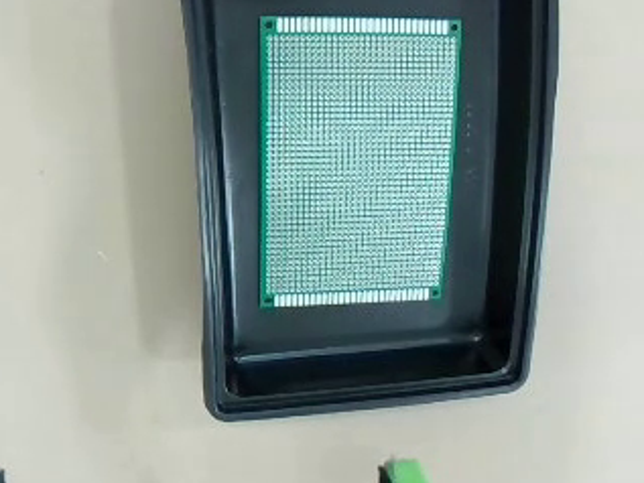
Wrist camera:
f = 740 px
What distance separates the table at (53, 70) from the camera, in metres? ~0.259 metres
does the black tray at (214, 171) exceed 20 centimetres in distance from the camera yes
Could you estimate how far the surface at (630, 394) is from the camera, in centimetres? ~36.8 centimetres
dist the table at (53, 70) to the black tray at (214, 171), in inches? ~3.0 inches
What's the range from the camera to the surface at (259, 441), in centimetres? ~33.4 centimetres
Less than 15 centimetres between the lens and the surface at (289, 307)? no
